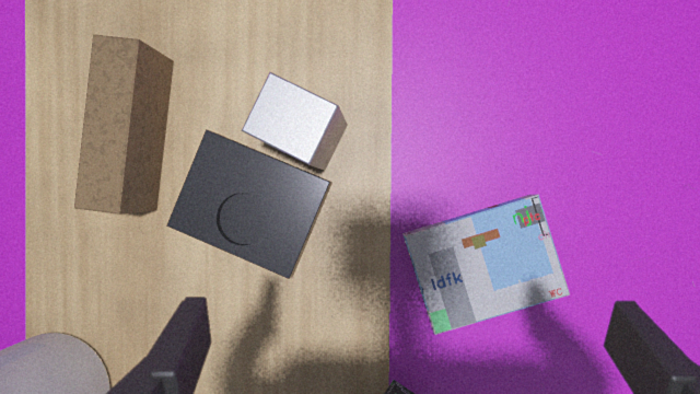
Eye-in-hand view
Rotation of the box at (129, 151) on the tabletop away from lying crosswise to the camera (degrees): 83
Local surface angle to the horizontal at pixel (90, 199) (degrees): 0
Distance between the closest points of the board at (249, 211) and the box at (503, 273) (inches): 1.9
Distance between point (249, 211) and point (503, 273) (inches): 5.6
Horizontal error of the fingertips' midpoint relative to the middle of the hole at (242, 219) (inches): 3.3
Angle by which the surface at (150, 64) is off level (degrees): 90
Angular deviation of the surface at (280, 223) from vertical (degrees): 90
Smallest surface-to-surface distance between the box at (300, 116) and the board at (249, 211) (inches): 0.2
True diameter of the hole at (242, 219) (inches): 1.1
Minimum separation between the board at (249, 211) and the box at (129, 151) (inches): 0.5
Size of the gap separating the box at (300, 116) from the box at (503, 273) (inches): 2.2
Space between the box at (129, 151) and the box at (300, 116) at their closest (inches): 2.5
